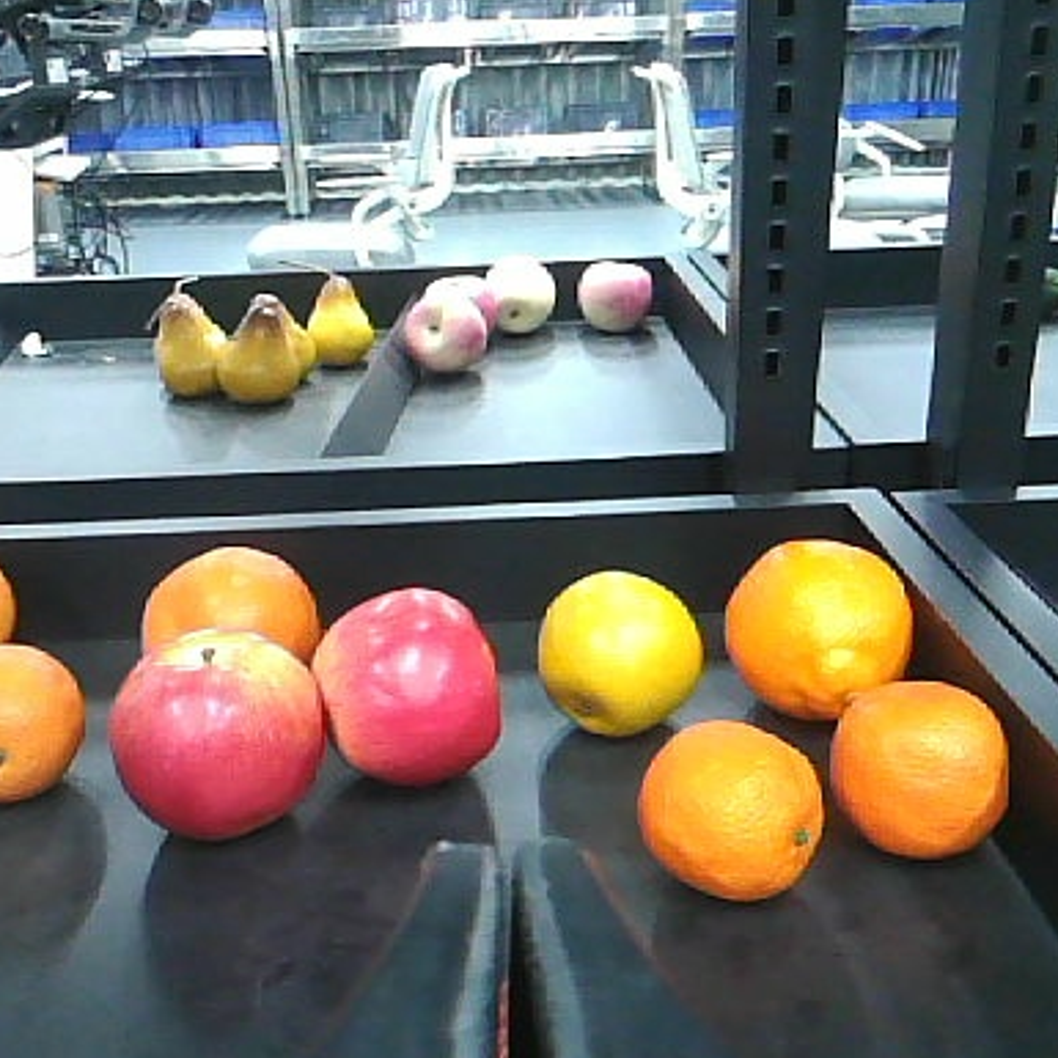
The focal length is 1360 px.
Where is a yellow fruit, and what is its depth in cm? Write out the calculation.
Position in the image: (622, 649)
Edge pixels: (559, 594), (674, 708)
Size in the image = √((674 - 559)² + (708 - 594)²) = 162 px
True size ≈ 8.2 cm
Depth = focal length · true size / size in the image = 1360 · 8.2 / 162 = 68.8 cm
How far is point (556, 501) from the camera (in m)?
0.918
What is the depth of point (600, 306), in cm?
144.1
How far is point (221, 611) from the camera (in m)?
0.699
